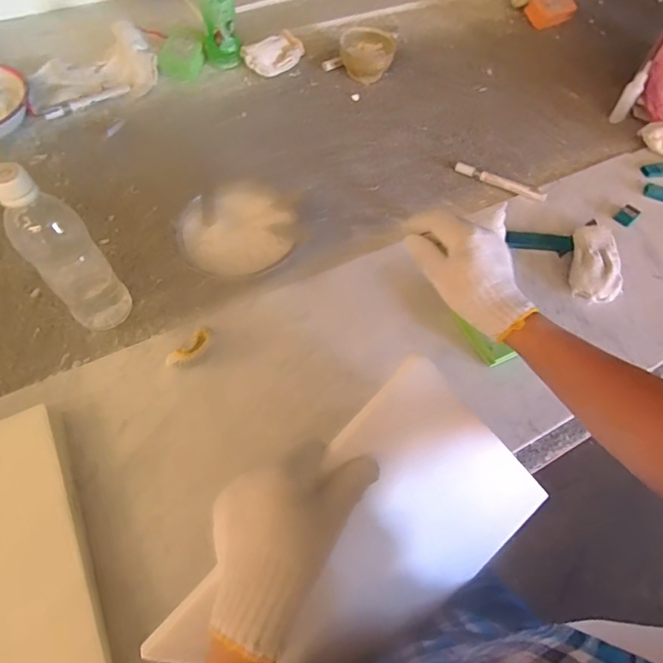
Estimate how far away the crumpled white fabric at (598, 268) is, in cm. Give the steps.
Edge pixels: (596, 222), (596, 303)
Real size parallel to the image plane: about 10.8 cm
Size in pixels = 303 - 222 = 81 px
Focal length: about 420 px
Distance from the camera = focal length * real size / size in pixels = 420 * 10.8 / 81 = 56.0 cm
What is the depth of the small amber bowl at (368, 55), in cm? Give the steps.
Edge pixels: (367, 26), (367, 85)
Real size parallel to the image plane: about 10.6 cm
Size in pixels = 85 - 26 = 59 px
Distance from the camera = focal length * real size / size in pixels = 420 * 10.6 / 59 = 75.5 cm
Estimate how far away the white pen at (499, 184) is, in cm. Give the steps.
Edge pixels: (454, 166), (545, 198)
Real size parallel to the image plane: about 15.0 cm
Size in pixels = sqrt((545 - 454)^2 + (198 - 166)^2) = 96 px
Distance from the camera = focal length * real size / size in pixels = 420 * 15.0 / 96 = 65.6 cm
